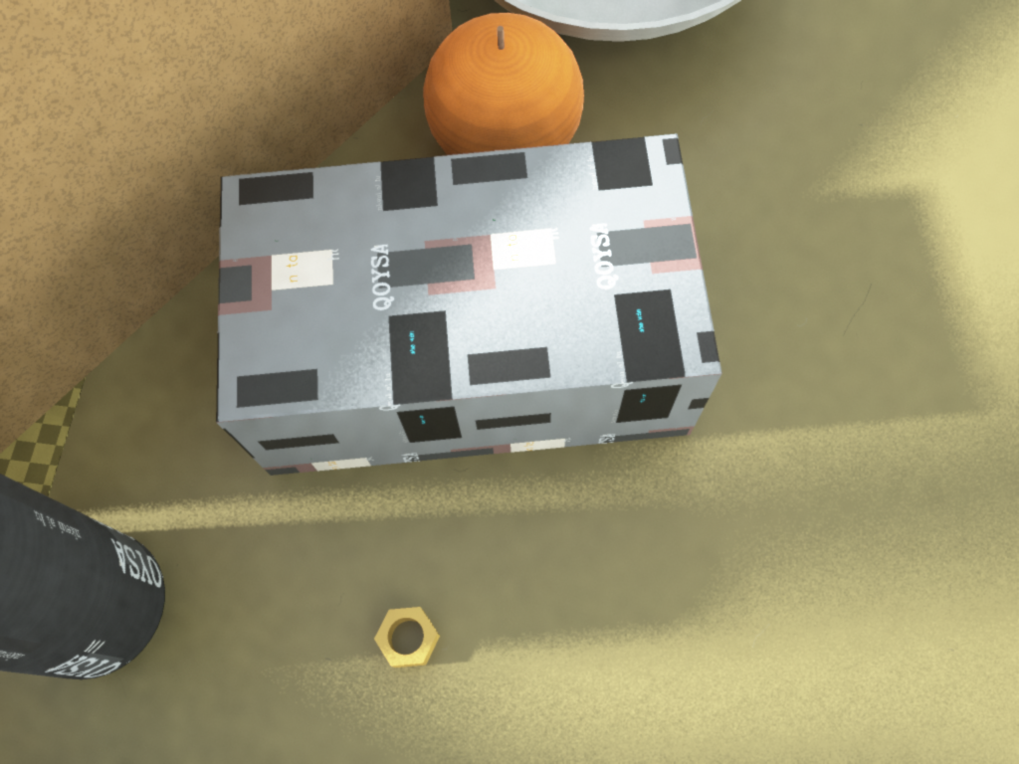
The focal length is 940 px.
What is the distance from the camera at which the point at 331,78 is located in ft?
1.237

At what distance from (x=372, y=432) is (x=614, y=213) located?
0.112 metres

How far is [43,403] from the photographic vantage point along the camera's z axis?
1.204 feet

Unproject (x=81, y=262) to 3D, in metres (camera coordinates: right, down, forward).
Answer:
(-0.152, -0.043, 0.333)

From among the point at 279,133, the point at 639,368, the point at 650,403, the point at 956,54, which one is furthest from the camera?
the point at 956,54

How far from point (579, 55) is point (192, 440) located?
24.0 centimetres

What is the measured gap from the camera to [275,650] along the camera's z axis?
0.338m

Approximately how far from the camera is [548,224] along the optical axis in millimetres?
320

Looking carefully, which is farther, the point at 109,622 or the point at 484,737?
the point at 484,737

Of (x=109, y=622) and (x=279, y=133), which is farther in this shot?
(x=279, y=133)

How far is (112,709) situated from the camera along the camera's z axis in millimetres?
332

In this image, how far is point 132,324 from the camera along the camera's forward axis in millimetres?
379

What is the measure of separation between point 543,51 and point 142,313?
19.1 cm

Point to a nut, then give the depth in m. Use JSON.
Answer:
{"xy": [389, 628], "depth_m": 0.330}

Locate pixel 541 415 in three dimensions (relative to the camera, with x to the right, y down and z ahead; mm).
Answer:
(11, 11, 323)

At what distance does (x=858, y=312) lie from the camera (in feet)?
1.243

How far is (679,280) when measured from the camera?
311 mm

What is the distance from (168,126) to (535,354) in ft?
0.494
